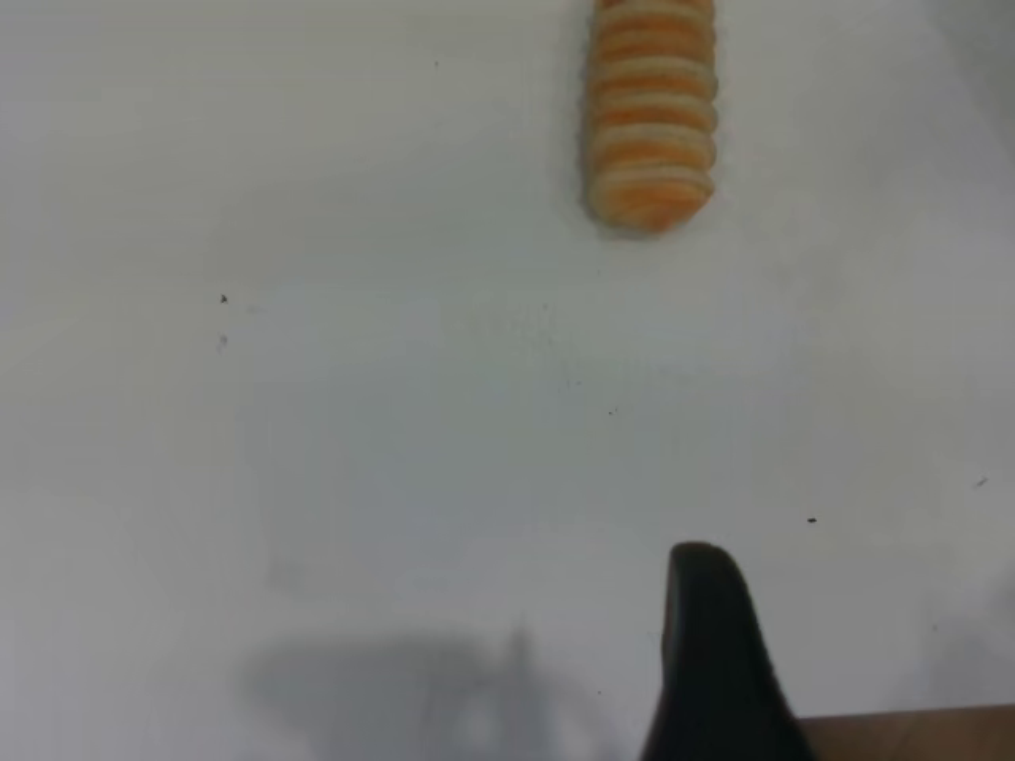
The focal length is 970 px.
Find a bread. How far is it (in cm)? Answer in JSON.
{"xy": [654, 86], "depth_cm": 47.0}
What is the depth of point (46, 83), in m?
0.48
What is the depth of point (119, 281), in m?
0.46
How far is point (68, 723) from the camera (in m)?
0.41
